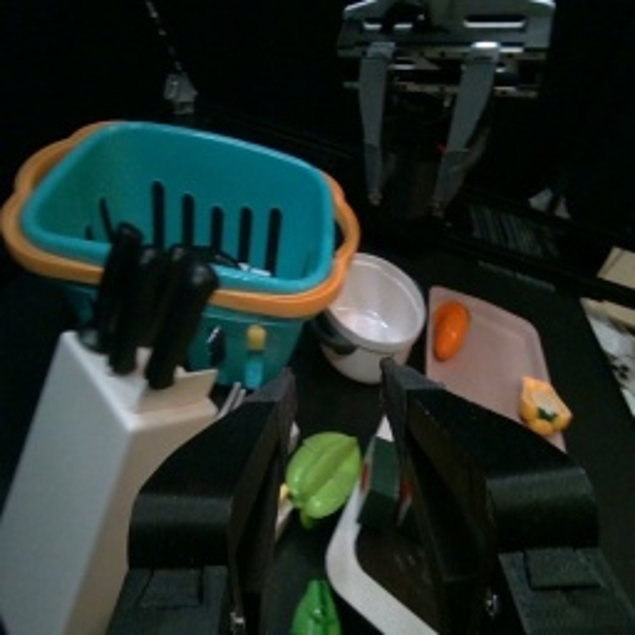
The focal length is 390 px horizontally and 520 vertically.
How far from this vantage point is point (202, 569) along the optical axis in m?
0.070

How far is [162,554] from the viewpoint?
0.069m

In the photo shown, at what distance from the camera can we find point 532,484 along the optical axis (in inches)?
2.82
